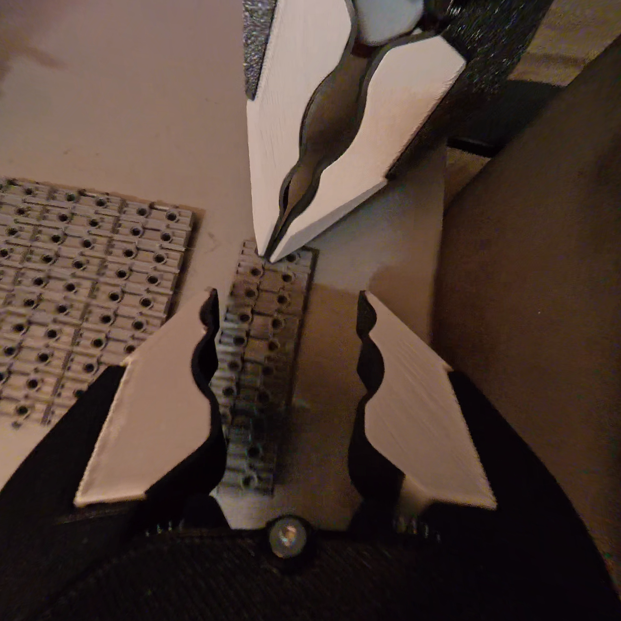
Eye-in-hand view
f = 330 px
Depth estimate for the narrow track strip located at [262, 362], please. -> The distance between the lens and the narrow track strip located at [262, 362] is 155 millimeters.
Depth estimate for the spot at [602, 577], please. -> The distance between the lens and the spot at [602, 577] is 51 millimeters.
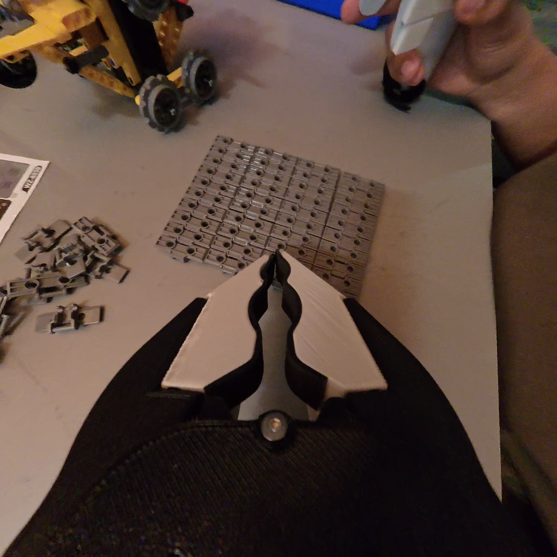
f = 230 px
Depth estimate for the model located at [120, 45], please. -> The distance between the lens and the model located at [120, 45] is 181 millimeters.
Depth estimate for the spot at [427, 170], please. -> The distance between the lens and the spot at [427, 170] is 223 millimeters.
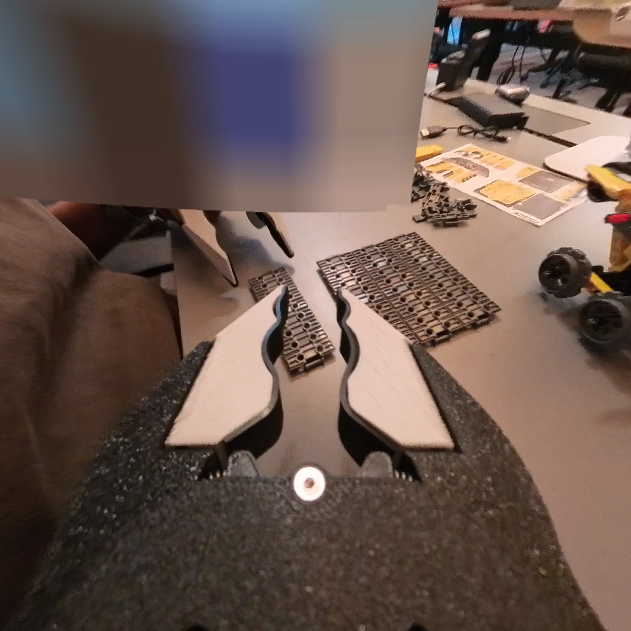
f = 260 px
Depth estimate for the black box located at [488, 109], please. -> The distance between the lens and the black box located at [488, 109] is 461 millimeters.
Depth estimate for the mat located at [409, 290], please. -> The distance between the lens and the mat located at [409, 290] is 233 millimeters.
